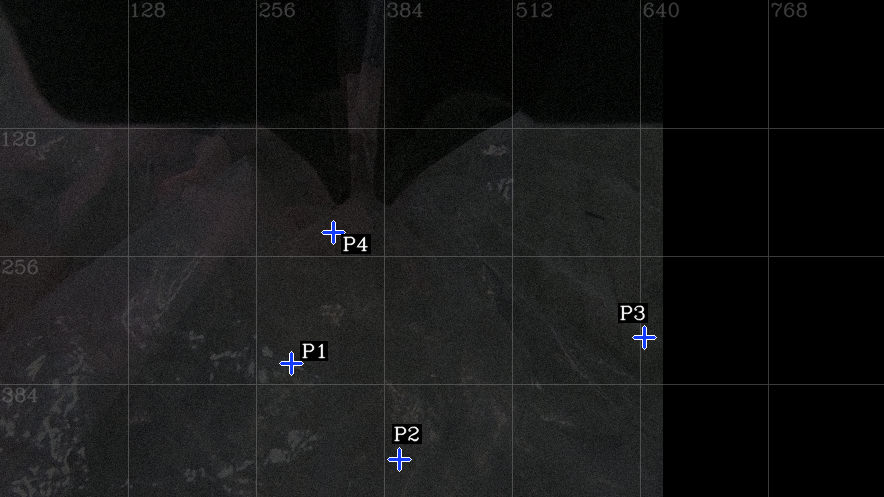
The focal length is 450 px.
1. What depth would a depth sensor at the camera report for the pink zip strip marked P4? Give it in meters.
0.167 m.
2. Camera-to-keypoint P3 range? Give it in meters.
0.136 m.
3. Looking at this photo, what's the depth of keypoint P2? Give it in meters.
0.144 m.
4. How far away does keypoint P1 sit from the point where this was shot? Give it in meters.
0.157 m.
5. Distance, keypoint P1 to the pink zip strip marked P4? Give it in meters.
0.049 m.
